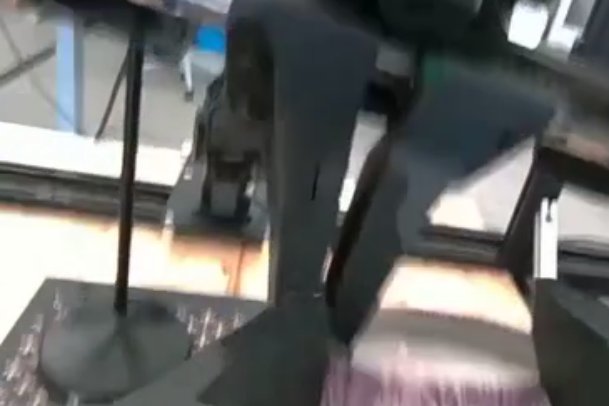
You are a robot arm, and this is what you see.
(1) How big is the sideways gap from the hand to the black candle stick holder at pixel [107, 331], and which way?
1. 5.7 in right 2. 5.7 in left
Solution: 2
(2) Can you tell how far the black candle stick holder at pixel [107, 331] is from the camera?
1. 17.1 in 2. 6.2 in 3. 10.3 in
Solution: 3
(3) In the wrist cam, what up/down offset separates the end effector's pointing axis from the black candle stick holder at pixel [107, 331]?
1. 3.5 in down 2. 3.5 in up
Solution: 1
